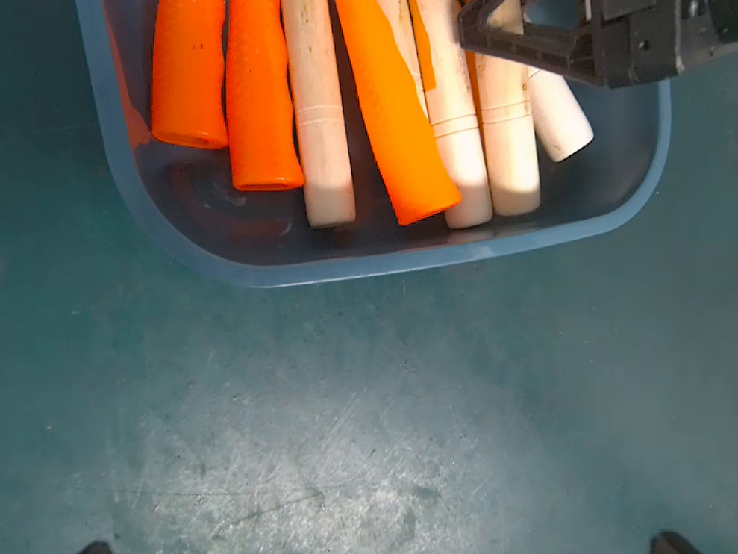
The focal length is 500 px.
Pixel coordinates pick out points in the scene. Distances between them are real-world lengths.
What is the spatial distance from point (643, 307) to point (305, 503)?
0.812 ft

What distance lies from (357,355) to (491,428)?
95mm

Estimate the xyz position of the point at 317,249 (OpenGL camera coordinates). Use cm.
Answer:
(-2.4, 1.2, -23.7)

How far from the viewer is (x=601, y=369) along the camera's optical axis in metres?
0.32

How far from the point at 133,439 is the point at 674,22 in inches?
10.25

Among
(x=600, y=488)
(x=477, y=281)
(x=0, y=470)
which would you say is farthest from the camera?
(x=600, y=488)

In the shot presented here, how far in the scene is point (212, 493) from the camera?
244 millimetres

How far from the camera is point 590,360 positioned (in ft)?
1.05

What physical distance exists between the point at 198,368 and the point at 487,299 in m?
0.17

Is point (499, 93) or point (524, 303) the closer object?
point (499, 93)

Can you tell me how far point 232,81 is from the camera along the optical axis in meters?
0.23

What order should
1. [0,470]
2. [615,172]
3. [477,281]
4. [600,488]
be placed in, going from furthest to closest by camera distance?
1. [600,488]
2. [477,281]
3. [615,172]
4. [0,470]

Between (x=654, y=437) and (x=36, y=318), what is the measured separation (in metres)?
0.37

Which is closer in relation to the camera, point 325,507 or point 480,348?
point 325,507

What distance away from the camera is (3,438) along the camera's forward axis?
0.705ft

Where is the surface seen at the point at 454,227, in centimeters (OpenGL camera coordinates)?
(4.4, 2.3, -25.8)

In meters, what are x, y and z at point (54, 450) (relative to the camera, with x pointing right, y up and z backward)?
(-0.141, -0.073, -0.221)

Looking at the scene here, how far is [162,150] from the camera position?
22.9 cm

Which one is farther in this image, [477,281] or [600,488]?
[600,488]

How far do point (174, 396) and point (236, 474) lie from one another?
0.159 ft

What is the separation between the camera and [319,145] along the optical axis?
9.28 inches

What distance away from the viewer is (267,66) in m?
0.23

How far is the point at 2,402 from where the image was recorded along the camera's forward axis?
0.21 metres
